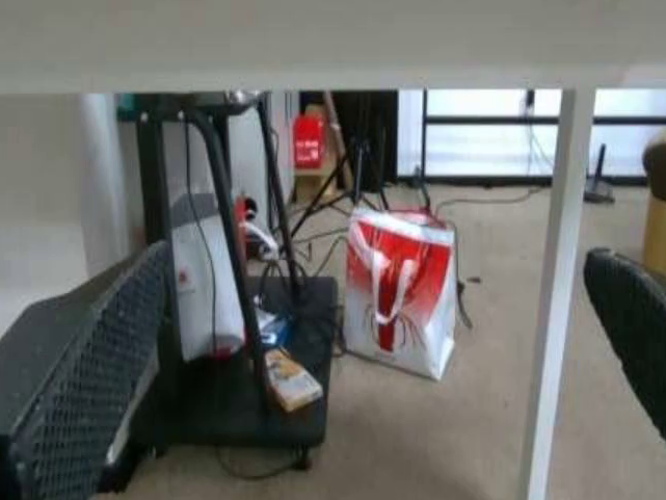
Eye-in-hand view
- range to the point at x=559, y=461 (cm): 110.0
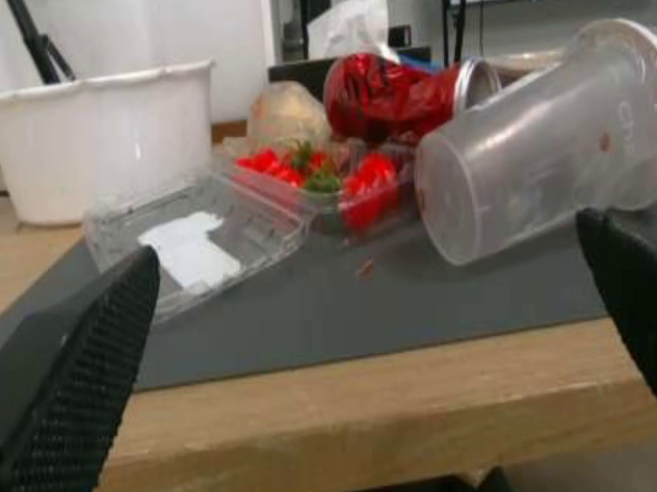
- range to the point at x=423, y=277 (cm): 26.9
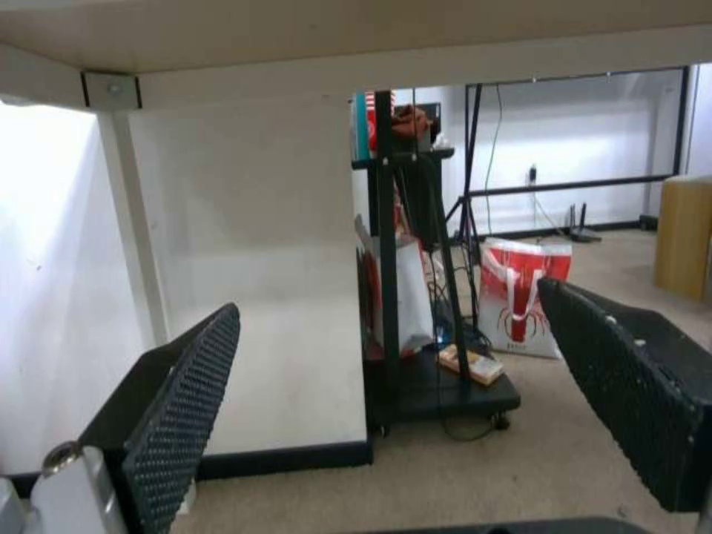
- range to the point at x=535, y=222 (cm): 298.7
